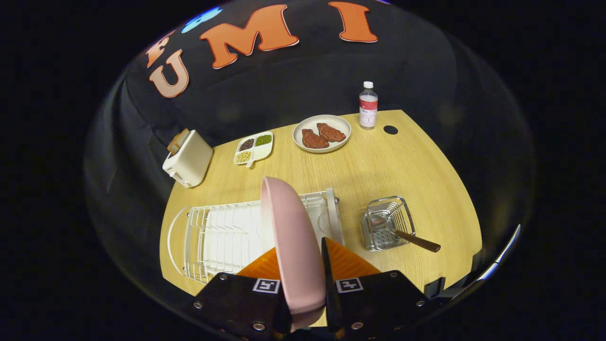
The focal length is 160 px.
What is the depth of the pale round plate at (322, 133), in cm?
52.9
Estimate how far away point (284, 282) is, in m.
0.061
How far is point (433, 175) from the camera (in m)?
0.319
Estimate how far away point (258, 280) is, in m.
0.064
